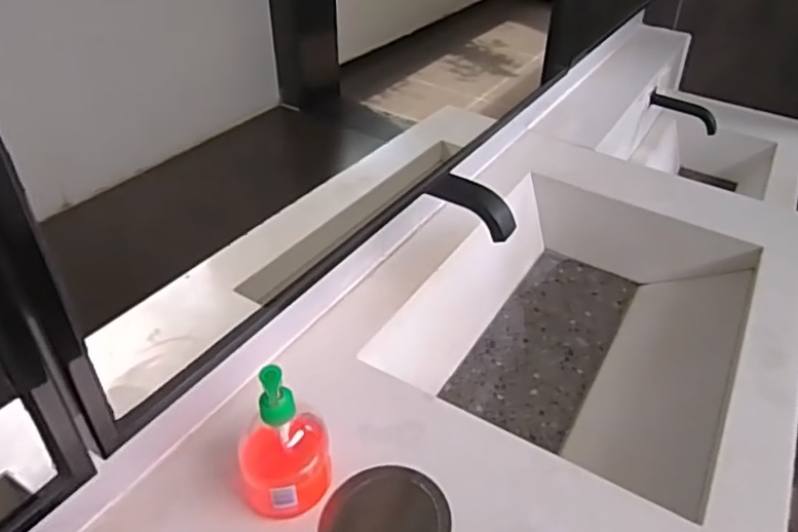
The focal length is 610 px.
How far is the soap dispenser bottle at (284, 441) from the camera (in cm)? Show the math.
Endpoints: (276, 364), (276, 519)
Physical size ≈ 14.5 cm
Size in pixels = 519 − 364 = 155 px
Distance from the camera = focal length × physical size / size in pixels = 610 × 14.5 / 155 = 57.1 cm
